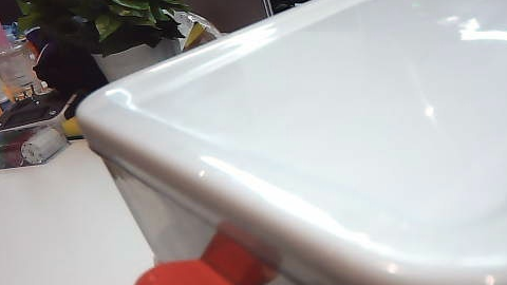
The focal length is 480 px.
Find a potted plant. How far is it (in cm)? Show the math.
Location: (113, 13)
Edges: (47, 31), (184, 4)
Span in pixels = sqrt((184 - 47)**2 + (31 - 4)**2) = 140 px
True span ~ 22.7 cm
Depth = focal length * true span / span in pixels = 480 * 22.7 / 140 = 77.8 cm
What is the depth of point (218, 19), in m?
1.230
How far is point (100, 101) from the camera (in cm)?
12.0
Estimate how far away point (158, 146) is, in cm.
9.3
